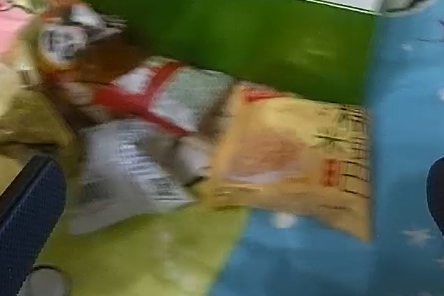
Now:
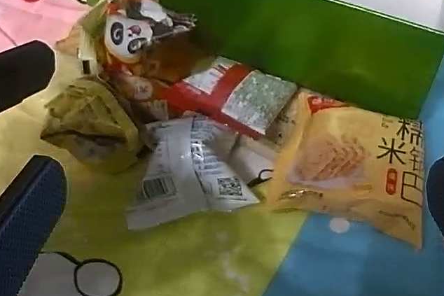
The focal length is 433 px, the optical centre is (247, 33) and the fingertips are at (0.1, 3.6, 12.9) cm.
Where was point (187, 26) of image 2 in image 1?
[118, 28]
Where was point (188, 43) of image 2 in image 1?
[125, 44]
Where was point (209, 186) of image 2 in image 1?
[143, 187]
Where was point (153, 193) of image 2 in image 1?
[92, 196]
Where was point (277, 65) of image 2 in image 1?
[215, 59]
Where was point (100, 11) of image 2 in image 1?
[36, 21]
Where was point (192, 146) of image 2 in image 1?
[122, 148]
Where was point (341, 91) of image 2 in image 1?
[280, 80]
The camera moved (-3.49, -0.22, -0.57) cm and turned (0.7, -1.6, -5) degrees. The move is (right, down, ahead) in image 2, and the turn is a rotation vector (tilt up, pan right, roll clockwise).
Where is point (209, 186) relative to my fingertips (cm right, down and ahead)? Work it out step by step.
In image 1: (143, 187)
Lens distortion: too large to triangulate
Depth by eye ≈ 21.5 cm
Right of the camera ≈ -2.0 cm
Down from the camera ≈ 7.9 cm
From the fingertips = (right, down, depth) - fingertips = (-2.0, 7.9, 21.5) - (0.1, 3.6, 12.9) = (-2.1, 4.3, 8.6) cm
Would closing now pinch that exact spot? no
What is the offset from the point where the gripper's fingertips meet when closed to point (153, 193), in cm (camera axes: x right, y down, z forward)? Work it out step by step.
In image 1: (92, 196)
Lens distortion: too large to triangulate
Depth by eye ≈ 21.5 cm
Right of the camera ≈ -5.0 cm
Down from the camera ≈ 8.4 cm
From the fingertips = (right, down, depth) - fingertips = (-5.0, 8.4, 21.5) - (0.1, 3.6, 12.9) = (-5.1, 4.8, 8.6) cm
Would closing now pinch that exact spot? no
